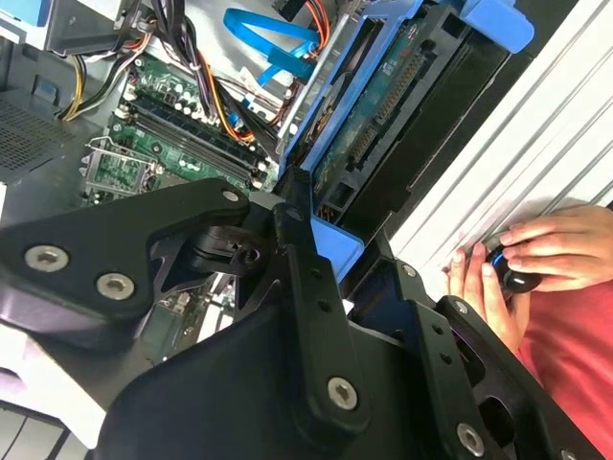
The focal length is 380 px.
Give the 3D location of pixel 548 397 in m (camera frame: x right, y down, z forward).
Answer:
(0.059, 0.041, 0.092)

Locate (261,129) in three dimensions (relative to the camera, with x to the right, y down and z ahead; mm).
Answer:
(-37, -85, 329)

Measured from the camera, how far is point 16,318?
6.1cm

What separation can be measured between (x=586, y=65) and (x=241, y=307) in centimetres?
44.4

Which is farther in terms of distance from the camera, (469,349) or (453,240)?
(453,240)

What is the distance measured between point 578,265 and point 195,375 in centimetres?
46.6

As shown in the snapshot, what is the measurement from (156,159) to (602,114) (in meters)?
0.477

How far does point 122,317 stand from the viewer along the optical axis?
6.3 cm

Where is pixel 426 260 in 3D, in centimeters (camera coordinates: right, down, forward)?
(15.8, 4.1, 49.3)

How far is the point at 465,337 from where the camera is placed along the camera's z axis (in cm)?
10.9

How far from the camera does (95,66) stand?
0.370 meters

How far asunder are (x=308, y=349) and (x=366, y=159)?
0.236 feet

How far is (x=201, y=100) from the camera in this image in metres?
0.330

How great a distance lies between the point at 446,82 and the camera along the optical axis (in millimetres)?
107

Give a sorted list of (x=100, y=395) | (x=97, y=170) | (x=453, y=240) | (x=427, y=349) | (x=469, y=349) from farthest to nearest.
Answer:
1. (x=453, y=240)
2. (x=97, y=170)
3. (x=469, y=349)
4. (x=427, y=349)
5. (x=100, y=395)

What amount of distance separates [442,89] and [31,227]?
10.6cm

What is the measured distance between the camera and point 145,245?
0.078 m

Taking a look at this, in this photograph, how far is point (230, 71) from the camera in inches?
14.97

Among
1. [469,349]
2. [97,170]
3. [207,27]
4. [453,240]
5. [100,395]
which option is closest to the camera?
[100,395]

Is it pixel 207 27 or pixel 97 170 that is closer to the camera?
pixel 207 27

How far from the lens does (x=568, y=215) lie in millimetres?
430

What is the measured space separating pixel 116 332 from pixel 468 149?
1.411ft

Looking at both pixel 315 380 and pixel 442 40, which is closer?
pixel 315 380
